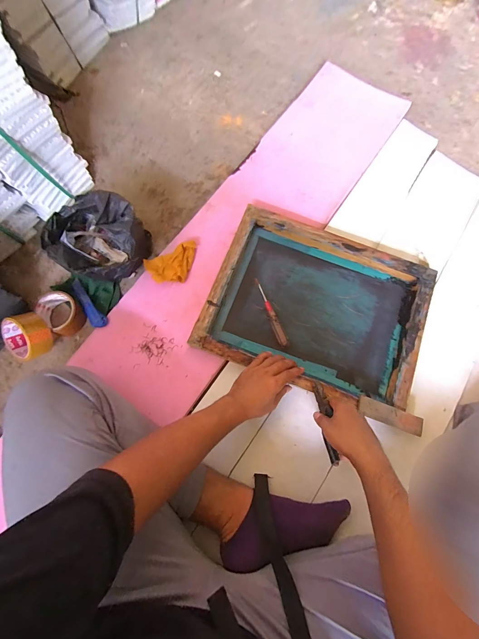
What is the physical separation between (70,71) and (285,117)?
595 mm

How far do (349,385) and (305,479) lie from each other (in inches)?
8.06

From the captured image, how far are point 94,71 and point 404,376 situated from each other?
1.11 m

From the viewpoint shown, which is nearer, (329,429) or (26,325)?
(329,429)

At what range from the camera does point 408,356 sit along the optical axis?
591mm

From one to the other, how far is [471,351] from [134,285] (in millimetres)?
747

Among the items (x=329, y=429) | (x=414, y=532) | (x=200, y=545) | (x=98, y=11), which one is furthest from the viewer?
(x=98, y=11)

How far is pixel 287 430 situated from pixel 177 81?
0.96 m

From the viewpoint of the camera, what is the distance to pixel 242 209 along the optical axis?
0.69 meters

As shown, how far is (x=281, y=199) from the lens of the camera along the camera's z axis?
2.334 ft

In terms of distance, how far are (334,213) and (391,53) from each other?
570mm

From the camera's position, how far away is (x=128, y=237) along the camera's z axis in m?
0.54

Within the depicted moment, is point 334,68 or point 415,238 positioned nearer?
point 415,238

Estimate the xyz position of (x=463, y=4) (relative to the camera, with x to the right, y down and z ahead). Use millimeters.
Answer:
(683, -961, 875)

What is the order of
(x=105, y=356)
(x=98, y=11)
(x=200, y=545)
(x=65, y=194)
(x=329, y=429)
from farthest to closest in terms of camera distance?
(x=98, y=11)
(x=65, y=194)
(x=105, y=356)
(x=200, y=545)
(x=329, y=429)

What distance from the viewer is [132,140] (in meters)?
0.75

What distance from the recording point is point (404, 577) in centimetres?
31.2

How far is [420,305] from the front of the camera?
622mm

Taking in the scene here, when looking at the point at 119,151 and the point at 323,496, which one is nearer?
the point at 323,496

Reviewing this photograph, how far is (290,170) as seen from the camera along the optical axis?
0.73 meters

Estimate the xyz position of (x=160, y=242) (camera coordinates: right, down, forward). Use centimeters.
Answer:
(-18.8, -18.4, 68.2)

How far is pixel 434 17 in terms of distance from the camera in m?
0.87

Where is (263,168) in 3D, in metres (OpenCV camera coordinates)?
(0.061, -0.385, 0.729)
